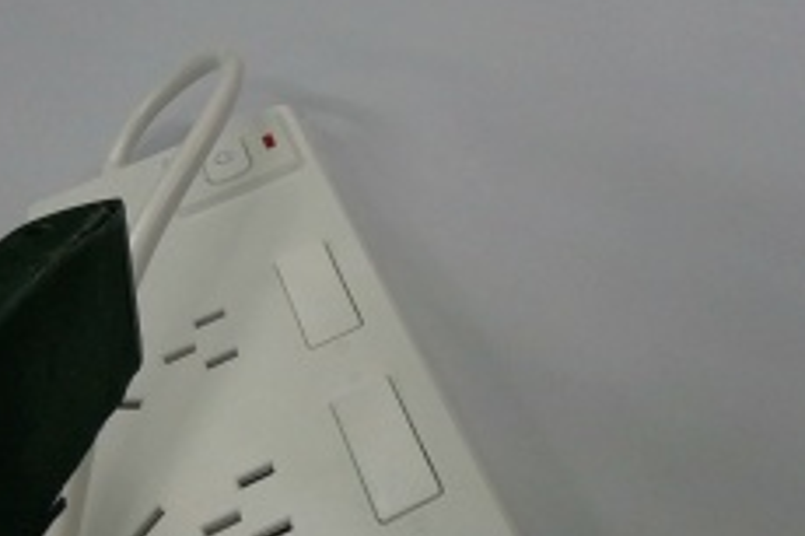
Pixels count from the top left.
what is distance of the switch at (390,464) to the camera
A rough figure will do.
about 15 cm
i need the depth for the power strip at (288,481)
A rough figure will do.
about 15 cm
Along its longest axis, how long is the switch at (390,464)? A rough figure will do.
about 3 cm
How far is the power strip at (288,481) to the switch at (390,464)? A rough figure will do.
about 2 cm
